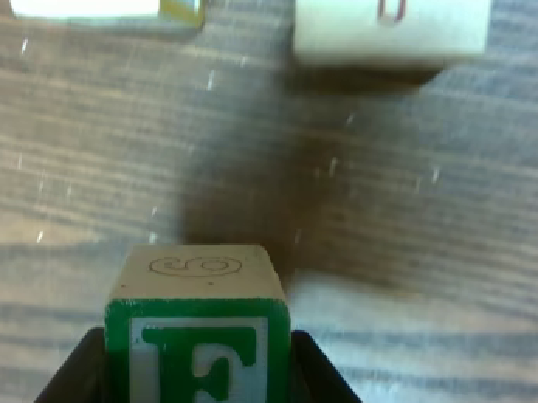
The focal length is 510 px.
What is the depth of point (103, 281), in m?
0.135
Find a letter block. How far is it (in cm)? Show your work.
Position in the image: (197, 312)
Edge pixels: (107, 349), (289, 349)
Size in the image = 289 - 107 = 182 px
Real size ≈ 2.9 cm
Distance from the camera = focal length × real size / size in the image = 510 × 2.9 / 182 = 8.1 cm
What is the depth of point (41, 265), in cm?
13.9
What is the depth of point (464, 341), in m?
0.115
